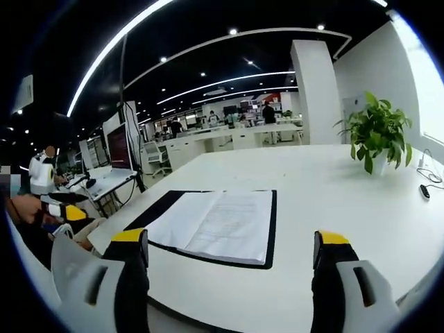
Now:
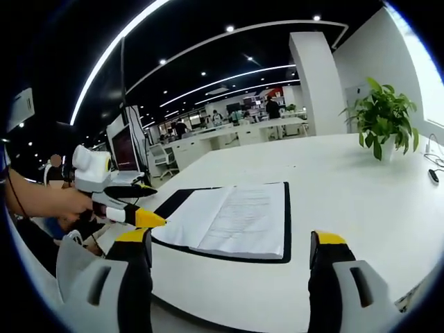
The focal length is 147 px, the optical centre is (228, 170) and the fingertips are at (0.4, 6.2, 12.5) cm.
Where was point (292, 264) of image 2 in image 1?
[275, 270]
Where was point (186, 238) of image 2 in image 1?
[174, 239]
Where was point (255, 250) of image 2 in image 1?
[239, 255]
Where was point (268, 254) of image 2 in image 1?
[251, 259]
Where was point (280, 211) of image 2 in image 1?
[266, 218]
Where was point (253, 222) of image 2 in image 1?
[239, 228]
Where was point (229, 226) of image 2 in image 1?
[216, 230]
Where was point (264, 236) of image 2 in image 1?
[248, 242]
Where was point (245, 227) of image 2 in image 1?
[231, 232]
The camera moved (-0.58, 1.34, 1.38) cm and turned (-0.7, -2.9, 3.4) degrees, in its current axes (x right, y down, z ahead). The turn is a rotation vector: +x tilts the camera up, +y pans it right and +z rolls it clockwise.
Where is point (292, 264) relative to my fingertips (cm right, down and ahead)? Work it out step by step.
In image 1: (275, 270)
Lens distortion: too large to triangulate
Depth ~ 20.7 cm
Right of the camera ~ 11.6 cm
Down from the camera ~ 17.1 cm
From the fingertips = (right, down, depth) - fingertips = (11.6, 17.1, 20.7) - (0.4, 6.2, 12.5) = (11.2, 10.9, 8.2) cm
Is that point where the fingertips would close? no
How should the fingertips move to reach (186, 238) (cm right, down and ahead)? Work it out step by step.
In image 1: (174, 239)
Lens distortion: too large to triangulate
Depth ~ 33.6 cm
Right of the camera ~ -10.7 cm
Down from the camera ~ 17.4 cm
From the fingertips = (right, down, depth) - fingertips = (-10.7, 17.4, 33.6) - (0.4, 6.2, 12.5) = (-11.1, 11.2, 21.1) cm
Is that point where the fingertips would close? no
